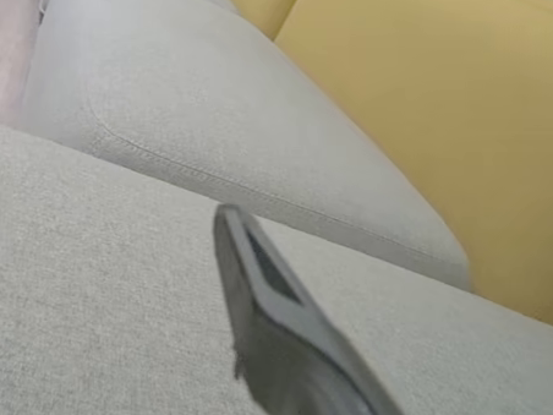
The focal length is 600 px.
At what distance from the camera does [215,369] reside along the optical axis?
30.2cm

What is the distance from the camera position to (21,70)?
1502 millimetres

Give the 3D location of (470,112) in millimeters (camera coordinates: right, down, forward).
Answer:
(287, -149, 1040)

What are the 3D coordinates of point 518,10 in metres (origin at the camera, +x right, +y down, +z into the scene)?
(0.372, -0.316, 1.081)

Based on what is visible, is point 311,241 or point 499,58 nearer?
point 311,241

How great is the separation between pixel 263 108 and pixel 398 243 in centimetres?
24.4

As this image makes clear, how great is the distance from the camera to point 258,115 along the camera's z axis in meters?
0.812

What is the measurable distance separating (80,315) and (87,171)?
0.554 feet

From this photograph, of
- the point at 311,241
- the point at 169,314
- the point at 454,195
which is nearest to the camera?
the point at 169,314

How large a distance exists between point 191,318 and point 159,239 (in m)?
0.073

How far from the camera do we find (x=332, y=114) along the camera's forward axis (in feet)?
3.600

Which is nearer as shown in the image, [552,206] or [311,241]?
[311,241]

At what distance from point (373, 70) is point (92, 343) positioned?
1121 mm

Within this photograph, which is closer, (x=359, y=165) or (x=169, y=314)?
(x=169, y=314)

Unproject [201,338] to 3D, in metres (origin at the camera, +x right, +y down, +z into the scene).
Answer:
(-0.038, 0.068, 0.315)

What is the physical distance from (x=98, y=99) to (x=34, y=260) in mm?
408

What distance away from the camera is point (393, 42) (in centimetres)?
128.1

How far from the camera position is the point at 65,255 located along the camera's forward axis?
1.015 ft

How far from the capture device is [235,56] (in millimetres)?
1060

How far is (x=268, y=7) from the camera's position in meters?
1.804

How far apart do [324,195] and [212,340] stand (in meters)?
0.448

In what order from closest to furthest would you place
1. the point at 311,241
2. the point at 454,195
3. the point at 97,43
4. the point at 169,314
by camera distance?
the point at 169,314 → the point at 311,241 → the point at 97,43 → the point at 454,195

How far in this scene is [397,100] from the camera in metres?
1.196
